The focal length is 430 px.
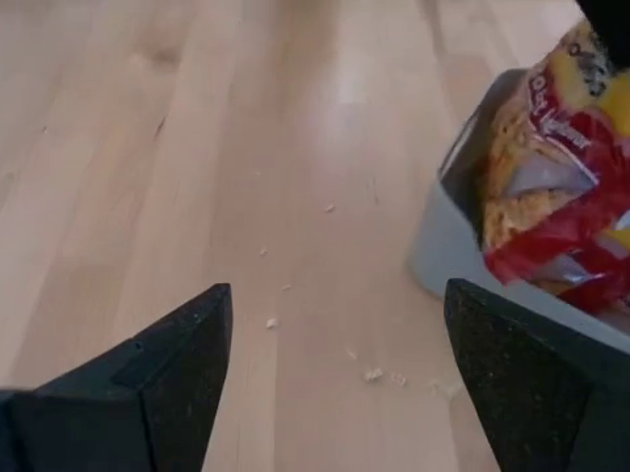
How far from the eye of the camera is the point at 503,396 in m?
0.08

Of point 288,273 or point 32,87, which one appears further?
point 32,87

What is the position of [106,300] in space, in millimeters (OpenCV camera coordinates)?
(-123, 38, 245)

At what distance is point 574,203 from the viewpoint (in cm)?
18.8

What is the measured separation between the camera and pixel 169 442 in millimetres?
67

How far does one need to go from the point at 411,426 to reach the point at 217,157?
0.22 m

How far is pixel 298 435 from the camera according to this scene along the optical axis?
0.707ft

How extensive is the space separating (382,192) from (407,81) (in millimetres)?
133

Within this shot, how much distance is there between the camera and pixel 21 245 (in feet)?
0.85

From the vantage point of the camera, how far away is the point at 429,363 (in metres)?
0.24

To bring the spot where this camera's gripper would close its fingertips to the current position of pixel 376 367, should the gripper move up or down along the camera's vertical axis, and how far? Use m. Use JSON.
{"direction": "down", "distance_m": 0.055}

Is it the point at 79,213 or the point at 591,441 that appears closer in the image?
the point at 591,441

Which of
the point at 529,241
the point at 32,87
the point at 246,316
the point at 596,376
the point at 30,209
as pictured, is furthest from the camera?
the point at 32,87

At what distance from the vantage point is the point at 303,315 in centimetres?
25.2

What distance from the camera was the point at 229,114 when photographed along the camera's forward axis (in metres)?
0.34

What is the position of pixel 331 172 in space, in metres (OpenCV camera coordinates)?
(0.012, -0.047, 0.317)

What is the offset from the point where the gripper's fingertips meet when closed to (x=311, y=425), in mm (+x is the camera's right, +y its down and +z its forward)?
(-8, 79, 109)

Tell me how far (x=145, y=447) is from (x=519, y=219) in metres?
0.19

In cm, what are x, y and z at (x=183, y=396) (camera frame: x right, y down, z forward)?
(-2.3, 2.8, 7.2)

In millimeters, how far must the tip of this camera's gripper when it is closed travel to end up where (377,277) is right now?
165

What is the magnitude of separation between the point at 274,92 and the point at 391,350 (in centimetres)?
23.4

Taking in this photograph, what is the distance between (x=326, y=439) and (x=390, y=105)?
0.874ft

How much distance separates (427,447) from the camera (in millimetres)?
218

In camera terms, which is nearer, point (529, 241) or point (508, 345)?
point (508, 345)

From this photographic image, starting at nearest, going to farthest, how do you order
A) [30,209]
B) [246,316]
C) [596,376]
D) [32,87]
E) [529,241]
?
[596,376]
[529,241]
[246,316]
[30,209]
[32,87]

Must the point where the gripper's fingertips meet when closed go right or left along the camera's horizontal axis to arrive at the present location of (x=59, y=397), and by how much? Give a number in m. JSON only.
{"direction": "left", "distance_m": 0.031}

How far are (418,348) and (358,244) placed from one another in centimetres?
7.5
